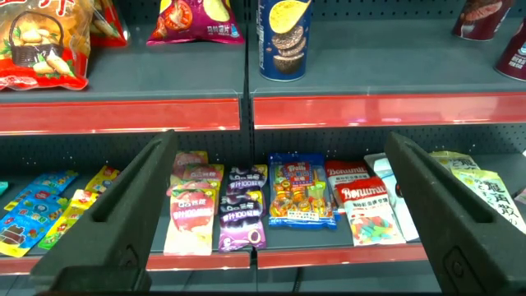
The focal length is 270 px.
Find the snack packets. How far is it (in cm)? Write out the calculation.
Location: (297, 193)
Endpoints: (270, 191), (328, 191)
Size in the image = 328 - 270 = 58 px
Physical size: about 15.1 cm
Distance from the camera = focal length * physical size / size in the image = 270 * 15.1 / 58 = 70.3 cm
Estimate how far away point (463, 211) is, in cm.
8.2
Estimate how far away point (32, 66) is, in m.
0.344
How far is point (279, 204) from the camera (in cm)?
66.5
